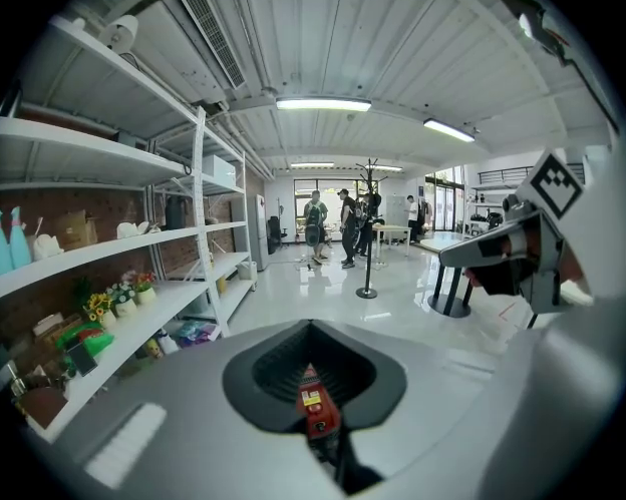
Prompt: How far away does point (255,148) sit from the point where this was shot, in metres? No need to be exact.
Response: roughly 3.30m

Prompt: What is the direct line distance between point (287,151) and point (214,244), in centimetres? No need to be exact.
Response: roughly 294cm

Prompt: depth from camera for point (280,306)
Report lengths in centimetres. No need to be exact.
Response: roughly 173cm

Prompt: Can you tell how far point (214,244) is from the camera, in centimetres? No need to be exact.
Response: roughly 197cm

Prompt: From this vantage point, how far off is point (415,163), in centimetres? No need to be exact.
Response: roughly 378cm

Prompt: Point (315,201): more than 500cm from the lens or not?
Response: no

